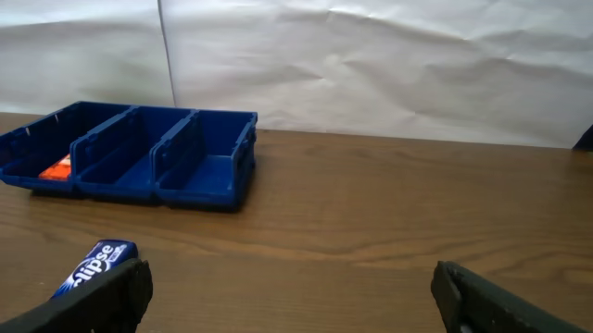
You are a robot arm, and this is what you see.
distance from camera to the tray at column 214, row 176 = 45.4 centimetres.
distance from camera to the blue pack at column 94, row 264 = 27.6 centimetres.
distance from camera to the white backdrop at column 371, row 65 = 53.9 centimetres.
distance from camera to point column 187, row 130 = 42.8 centimetres.
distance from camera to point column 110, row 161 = 41.7 centimetres.
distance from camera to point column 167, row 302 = 27.4 centimetres.
